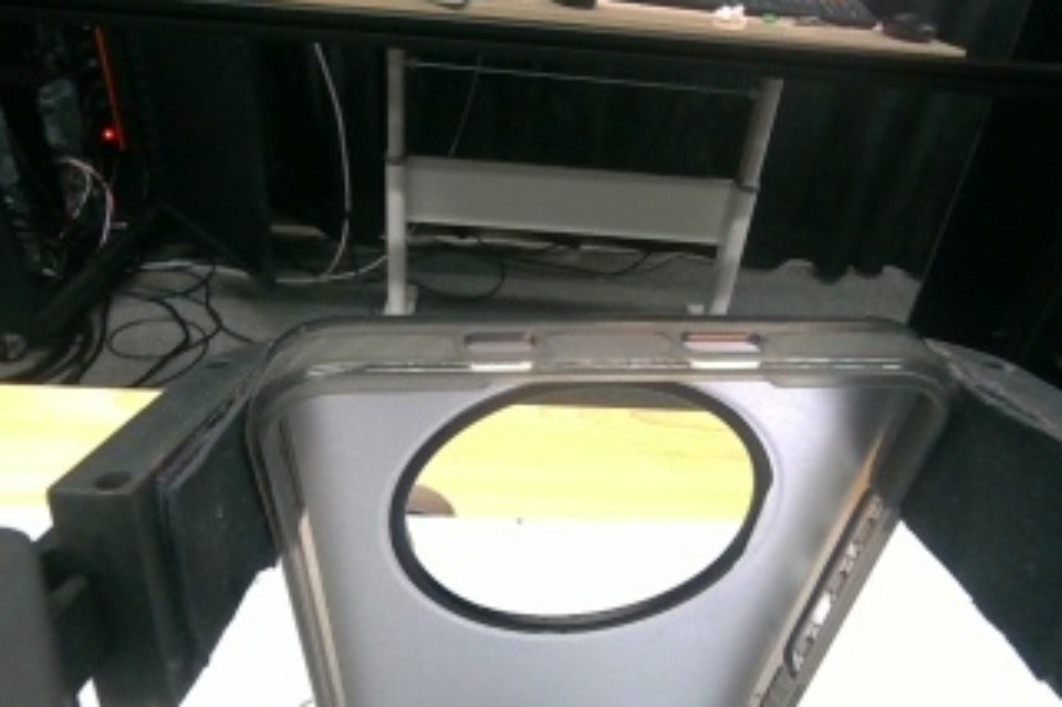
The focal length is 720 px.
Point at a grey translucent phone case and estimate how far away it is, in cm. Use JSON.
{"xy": [668, 672], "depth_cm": 10.7}
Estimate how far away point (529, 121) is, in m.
1.596
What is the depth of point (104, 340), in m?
1.573
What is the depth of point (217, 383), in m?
0.084
